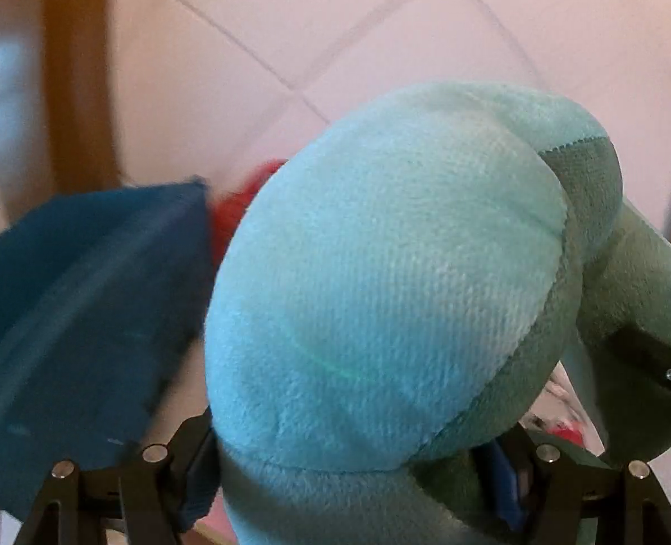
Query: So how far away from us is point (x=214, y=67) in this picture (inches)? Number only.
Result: 24.1
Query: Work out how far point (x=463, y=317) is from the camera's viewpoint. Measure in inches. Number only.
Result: 2.6
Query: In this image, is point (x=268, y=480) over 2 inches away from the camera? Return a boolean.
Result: true
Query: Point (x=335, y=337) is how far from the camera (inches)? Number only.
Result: 2.9
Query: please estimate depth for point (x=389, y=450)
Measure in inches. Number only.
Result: 2.8
